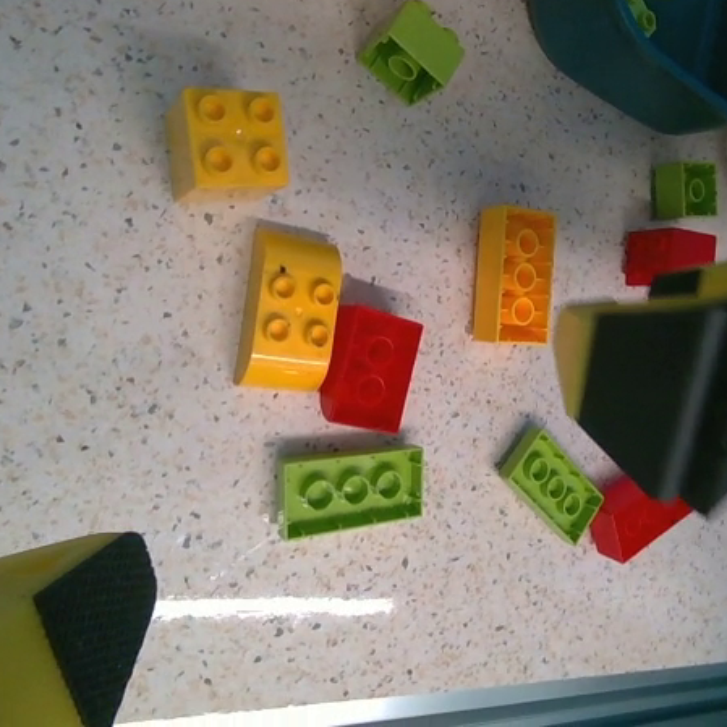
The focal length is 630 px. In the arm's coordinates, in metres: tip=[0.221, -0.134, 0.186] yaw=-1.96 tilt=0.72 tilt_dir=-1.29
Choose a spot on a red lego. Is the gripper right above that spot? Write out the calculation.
Red lego: pixel (376, 342)
Spot straight below the gripper: (191, 409)
Offset right in the picture ~ 0.068 m
Offset up in the picture ~ 0.025 m
Picture right, in the arm's axes = (cos(yaw), sin(yaw)) = (cos(-1.96), sin(-1.96)) = (-0.379, -0.925)
Picture up, in the arm's axes = (-sin(yaw), cos(yaw)) = (0.925, -0.379)
Move = offset right * picture right + offset up * picture up = 0.068 * (-0.379, -0.925) + 0.025 * (0.925, -0.379) = (-0.003, -0.072) m
New position = tip + move = (0.221, -0.134) + (-0.003, -0.072) = (0.218, -0.206) m
Length of the move = sqrt((-0.003)**2 + (-0.072)**2) = 0.072 m
Lined up (within 0.02 m)? 0.072 >= 0.02, so no
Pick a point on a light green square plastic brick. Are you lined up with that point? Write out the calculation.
Light green square plastic brick: pixel (331, 493)
Spot straight below the gripper: (191, 409)
Offset right in the picture ~ 0.052 m
Offset up in the picture ~ -0.037 m
Picture right, in the arm's axes = (cos(yaw), sin(yaw)) = (cos(-1.96), sin(-1.96)) = (-0.379, -0.925)
Picture up, in the arm's axes = (-sin(yaw), cos(yaw)) = (0.925, -0.379)
Move = offset right * picture right + offset up * picture up = 0.052 * (-0.379, -0.925) + (-0.037) * (0.925, -0.379) = (-0.054, -0.034) m
New position = tip + move = (0.221, -0.134) + (-0.054, -0.034) = (0.167, -0.168) m
Length of the move = sqrt((-0.054)**2 + (-0.034)**2) = 0.064 m
Lined up (within 0.02 m)? 0.064 >= 0.02, so no
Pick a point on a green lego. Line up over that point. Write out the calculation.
Green lego: pixel (413, 55)
Spot straight below the gripper: (191, 409)
Offset right in the picture ~ 0.078 m
Offset up in the picture ~ 0.138 m
Picture right, in the arm's axes = (cos(yaw), sin(yaw)) = (cos(-1.96), sin(-1.96)) = (-0.379, -0.925)
Picture up, in the arm's axes = (-sin(yaw), cos(yaw)) = (0.925, -0.379)
Move = offset right * picture right + offset up * picture up = 0.078 * (-0.379, -0.925) + 0.138 * (0.925, -0.379) = (0.098, -0.124) m
New position = tip + move = (0.221, -0.134) + (0.098, -0.124) = (0.319, -0.258) m
Length of the move = sqrt(0.098**2 + (-0.124)**2) = 0.158 m
Lined up to begin with (within 0.02 m)? 0.158 >= 0.02, so no
